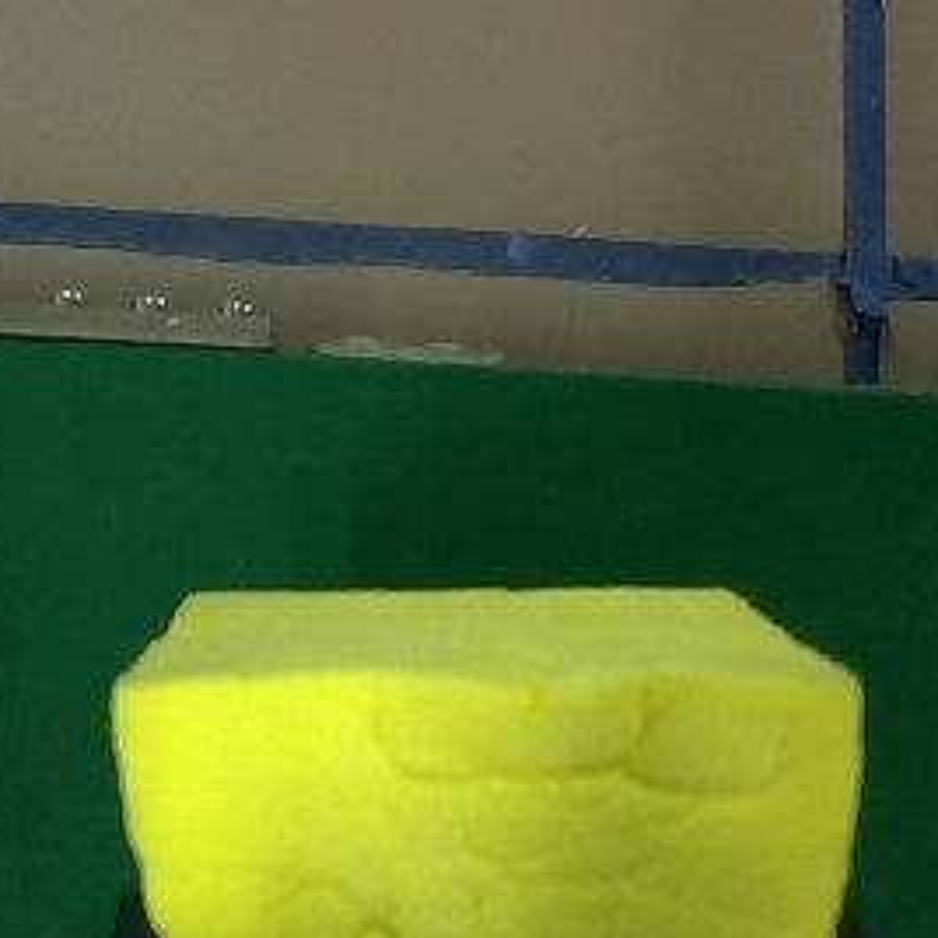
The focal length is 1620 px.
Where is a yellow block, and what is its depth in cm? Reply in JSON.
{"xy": [491, 855], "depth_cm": 13.5}
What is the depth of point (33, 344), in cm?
26.5
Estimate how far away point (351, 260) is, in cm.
34.1
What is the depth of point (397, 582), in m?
0.263
